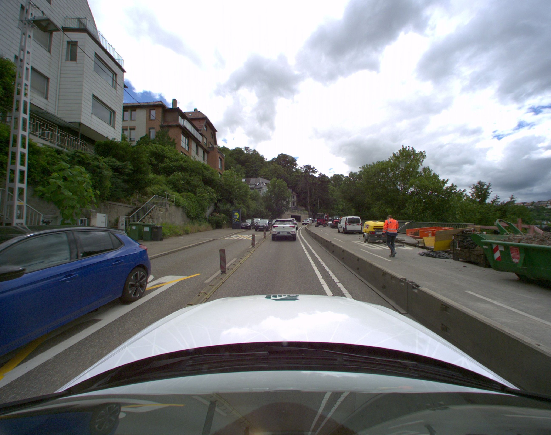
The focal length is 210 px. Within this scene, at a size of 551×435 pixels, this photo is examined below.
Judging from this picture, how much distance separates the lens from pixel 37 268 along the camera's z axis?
243cm

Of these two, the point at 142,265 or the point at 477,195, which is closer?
the point at 142,265

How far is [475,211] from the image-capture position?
21417 mm

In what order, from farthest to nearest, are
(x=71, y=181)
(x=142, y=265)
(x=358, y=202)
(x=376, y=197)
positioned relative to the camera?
(x=358, y=202) → (x=376, y=197) → (x=71, y=181) → (x=142, y=265)

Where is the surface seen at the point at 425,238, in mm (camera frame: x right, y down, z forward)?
(7821, 1166, 11074)

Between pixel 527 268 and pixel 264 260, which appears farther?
pixel 264 260

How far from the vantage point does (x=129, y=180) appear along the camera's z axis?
46.4 ft

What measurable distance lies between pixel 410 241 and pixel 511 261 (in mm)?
8410

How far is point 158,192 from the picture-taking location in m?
19.8

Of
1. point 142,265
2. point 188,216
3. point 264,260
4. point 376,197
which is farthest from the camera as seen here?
point 376,197

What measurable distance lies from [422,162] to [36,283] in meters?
28.8

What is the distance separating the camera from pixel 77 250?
3.26 metres

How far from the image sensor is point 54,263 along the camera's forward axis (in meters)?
2.55

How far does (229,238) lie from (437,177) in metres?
19.4

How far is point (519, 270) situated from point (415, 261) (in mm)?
2692

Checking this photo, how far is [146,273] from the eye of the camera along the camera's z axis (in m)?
4.16

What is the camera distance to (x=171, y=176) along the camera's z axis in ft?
82.8

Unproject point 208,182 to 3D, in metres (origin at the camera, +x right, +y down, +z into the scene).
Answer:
(-10.12, -4.83, 29.63)

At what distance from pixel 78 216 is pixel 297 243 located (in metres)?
10.6

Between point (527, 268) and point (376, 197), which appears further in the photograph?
point (376, 197)

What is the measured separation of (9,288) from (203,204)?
23119 millimetres

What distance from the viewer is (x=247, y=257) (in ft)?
26.8

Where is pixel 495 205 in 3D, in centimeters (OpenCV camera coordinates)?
(2651, -137, 2527)
